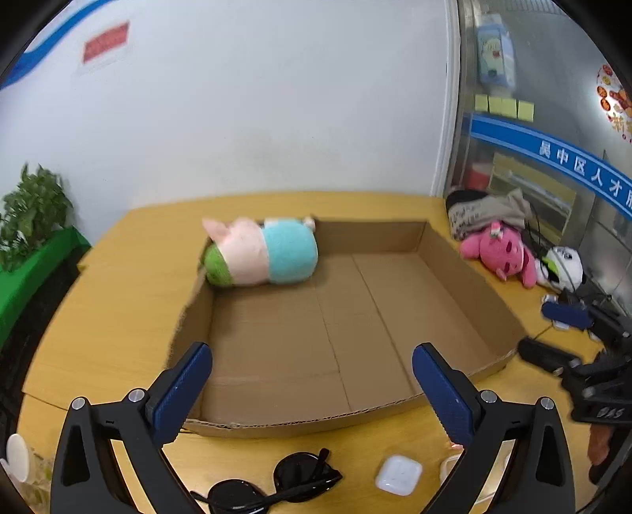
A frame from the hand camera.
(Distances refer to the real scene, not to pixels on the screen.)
Compute the norm of the vector from point (235,473) to point (245,440). A rough figure will do. Answer: 4 cm
Say the depth of point (235,473). A rough figure will do. Answer: 17 cm
How far into the scene is point (303,330), counting from the camera? A rough figure will do. Answer: 33 cm
Which is closer: point (383,258), point (359,80)? Answer: point (383,258)
Say the depth of point (293,242). A rough figure will do. Answer: 35 cm
What's the distance from my viewpoint to point (238,98)? A rough figure will do. Answer: 62 cm
Depth of point (245,440) from the viewer? A rough figure will do. Answer: 20 cm
